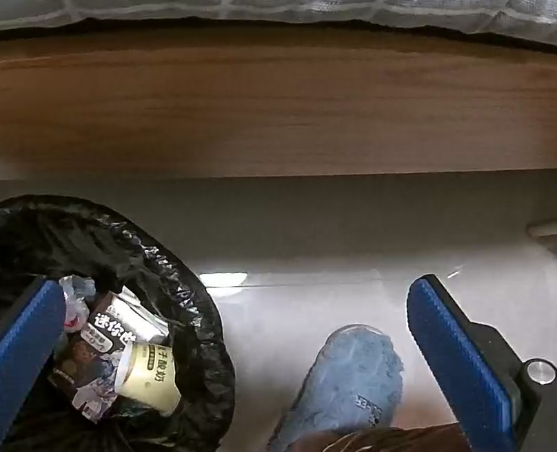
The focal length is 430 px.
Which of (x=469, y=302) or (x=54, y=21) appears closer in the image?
(x=54, y=21)

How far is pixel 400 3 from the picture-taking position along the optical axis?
0.12m

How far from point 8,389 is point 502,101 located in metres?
0.26

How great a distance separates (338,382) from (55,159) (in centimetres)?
40.2

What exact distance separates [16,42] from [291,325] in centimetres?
47.1

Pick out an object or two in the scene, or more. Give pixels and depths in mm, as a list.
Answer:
- bin (201, 377): 287 mm
- cup (151, 373): 414 mm
- bed (229, 108): 211 mm

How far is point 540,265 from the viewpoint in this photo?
2.000 feet

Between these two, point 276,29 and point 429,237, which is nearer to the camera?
point 276,29

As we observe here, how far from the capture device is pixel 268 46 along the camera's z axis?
0.16 meters

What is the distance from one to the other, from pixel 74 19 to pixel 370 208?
1.690 feet

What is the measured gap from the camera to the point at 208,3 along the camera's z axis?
0.11 metres

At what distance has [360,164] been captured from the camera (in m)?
0.31

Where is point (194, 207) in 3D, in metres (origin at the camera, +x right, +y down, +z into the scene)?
(-0.112, -0.025, 0.560)

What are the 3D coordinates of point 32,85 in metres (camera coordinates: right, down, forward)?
(-0.117, -0.064, 0.170)

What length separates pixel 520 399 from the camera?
6.9cm

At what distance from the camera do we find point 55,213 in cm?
30.1

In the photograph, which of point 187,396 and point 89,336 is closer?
point 187,396

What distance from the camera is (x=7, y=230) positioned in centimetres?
30.6
